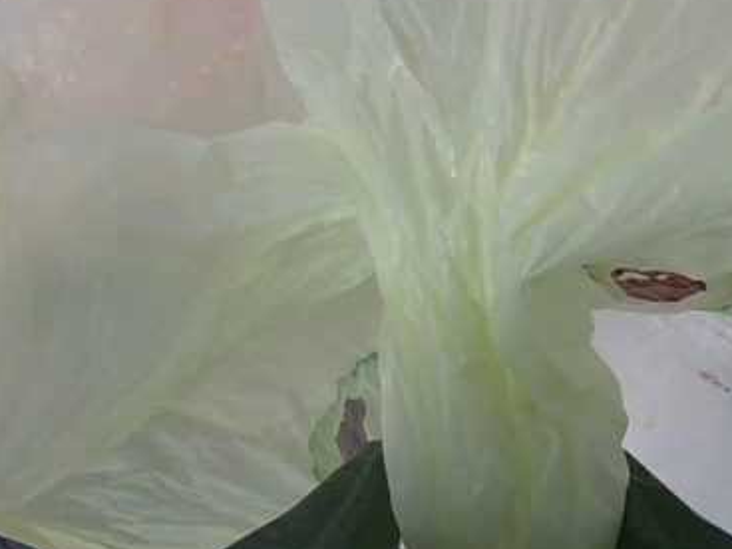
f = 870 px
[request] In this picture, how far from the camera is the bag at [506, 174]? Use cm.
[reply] From where the picture was taken, the bag at [506, 174] is about 11.1cm away.
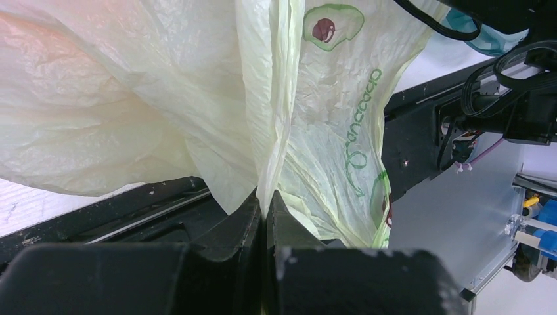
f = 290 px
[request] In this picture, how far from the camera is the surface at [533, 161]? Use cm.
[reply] From where the picture was taken, the surface at [533, 161] is about 71.0cm away.
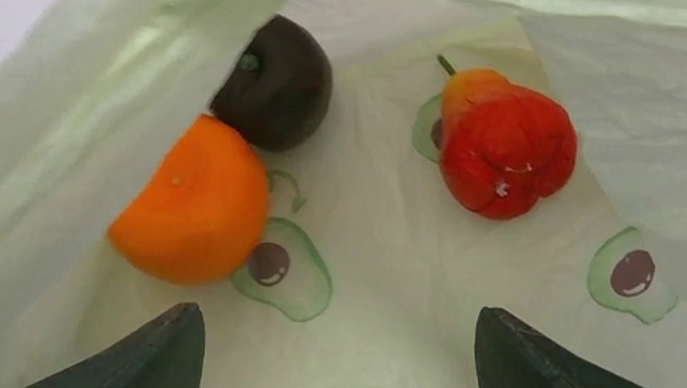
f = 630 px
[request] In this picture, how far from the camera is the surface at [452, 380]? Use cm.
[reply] From where the picture was taken, the surface at [452, 380] is about 28.4cm away.
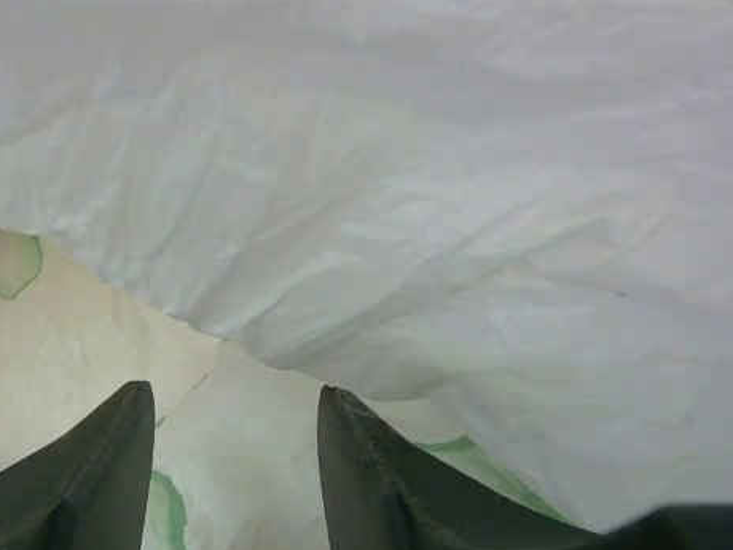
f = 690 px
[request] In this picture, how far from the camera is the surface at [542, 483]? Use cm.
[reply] From where the picture was taken, the surface at [542, 483] is about 21.1cm away.
